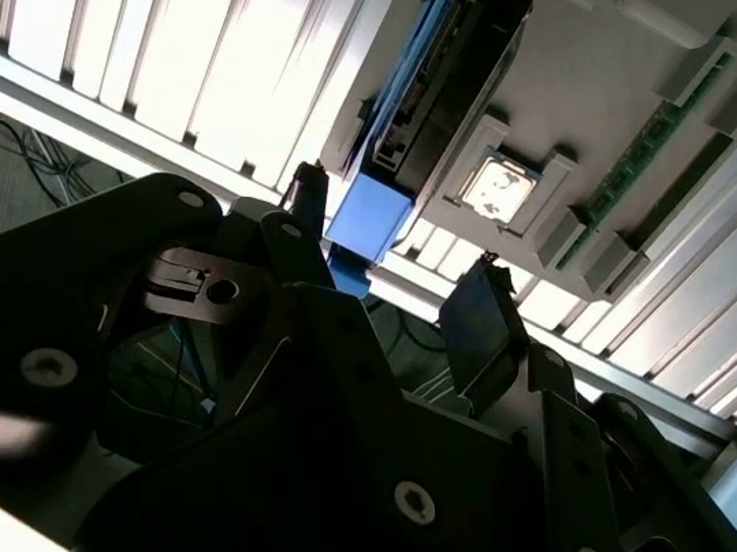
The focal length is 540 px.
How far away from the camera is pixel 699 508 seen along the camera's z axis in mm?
99

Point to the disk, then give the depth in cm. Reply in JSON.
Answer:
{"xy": [446, 79], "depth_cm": 15.8}

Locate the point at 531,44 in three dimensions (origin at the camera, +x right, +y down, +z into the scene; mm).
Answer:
(85, -121, 285)

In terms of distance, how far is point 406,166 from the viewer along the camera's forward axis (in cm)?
17.0

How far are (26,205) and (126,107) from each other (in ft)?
3.885

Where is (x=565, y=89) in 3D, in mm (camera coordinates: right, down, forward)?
(106, -101, 294)

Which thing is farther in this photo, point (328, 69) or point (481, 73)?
point (328, 69)

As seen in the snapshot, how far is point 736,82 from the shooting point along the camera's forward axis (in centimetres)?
28.4

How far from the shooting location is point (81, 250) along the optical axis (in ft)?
0.254

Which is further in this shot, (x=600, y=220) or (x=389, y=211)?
(x=600, y=220)

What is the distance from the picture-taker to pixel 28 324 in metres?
0.063

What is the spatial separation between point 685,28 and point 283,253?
13.7cm

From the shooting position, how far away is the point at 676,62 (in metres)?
0.284

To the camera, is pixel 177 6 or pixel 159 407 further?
pixel 159 407

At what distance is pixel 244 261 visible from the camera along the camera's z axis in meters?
0.102

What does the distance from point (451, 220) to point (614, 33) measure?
13.0cm

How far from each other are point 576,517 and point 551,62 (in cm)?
26.7

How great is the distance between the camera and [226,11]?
0.294 meters
